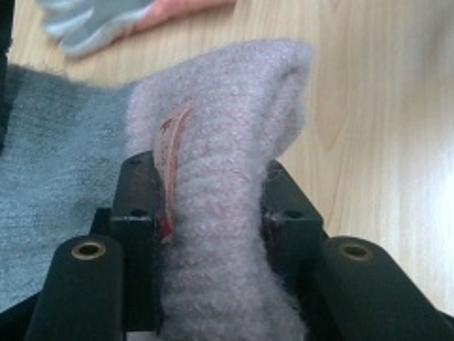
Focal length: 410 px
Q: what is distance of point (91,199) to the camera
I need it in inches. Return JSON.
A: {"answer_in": 4.6}
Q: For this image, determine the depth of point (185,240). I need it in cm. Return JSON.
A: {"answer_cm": 8.2}
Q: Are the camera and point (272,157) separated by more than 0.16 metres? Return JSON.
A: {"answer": false}
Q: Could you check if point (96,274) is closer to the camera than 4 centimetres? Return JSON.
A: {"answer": false}
